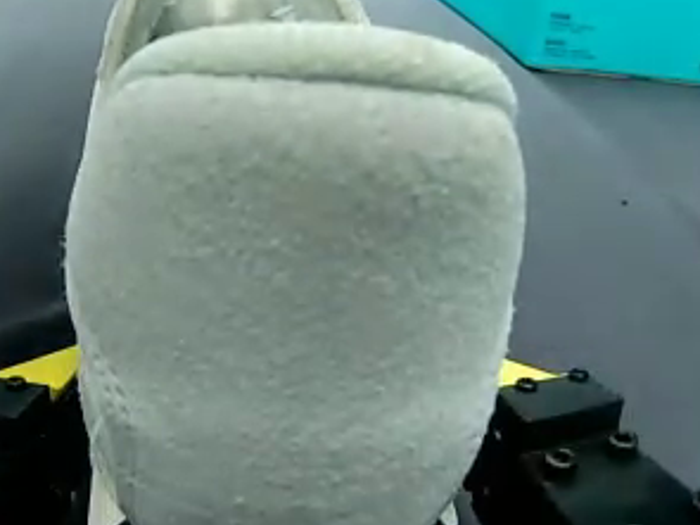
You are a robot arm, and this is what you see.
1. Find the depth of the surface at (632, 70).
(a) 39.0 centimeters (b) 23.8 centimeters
(a)
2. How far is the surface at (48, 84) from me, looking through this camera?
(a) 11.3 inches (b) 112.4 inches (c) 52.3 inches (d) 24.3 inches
(a)
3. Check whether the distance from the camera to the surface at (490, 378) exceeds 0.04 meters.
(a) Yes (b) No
(a)
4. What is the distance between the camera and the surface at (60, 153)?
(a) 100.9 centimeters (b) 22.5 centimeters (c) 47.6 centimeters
(b)
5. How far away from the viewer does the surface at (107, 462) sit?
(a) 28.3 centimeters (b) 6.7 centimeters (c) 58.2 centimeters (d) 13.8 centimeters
(b)
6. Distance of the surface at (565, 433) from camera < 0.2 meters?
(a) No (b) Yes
(b)
